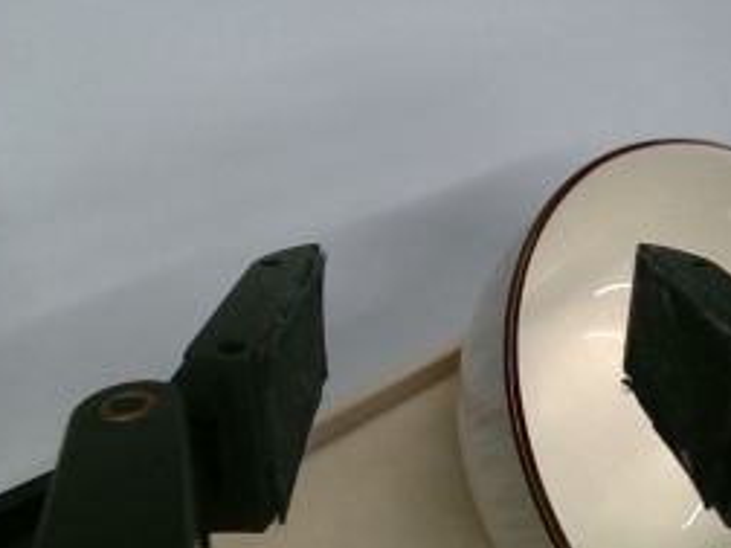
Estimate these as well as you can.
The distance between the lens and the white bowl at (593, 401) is 0.18 meters.
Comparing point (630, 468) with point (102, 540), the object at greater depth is point (630, 468).
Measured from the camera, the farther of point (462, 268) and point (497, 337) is point (462, 268).
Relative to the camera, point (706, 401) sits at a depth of 0.08 meters.
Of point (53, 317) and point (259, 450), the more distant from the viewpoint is point (53, 317).
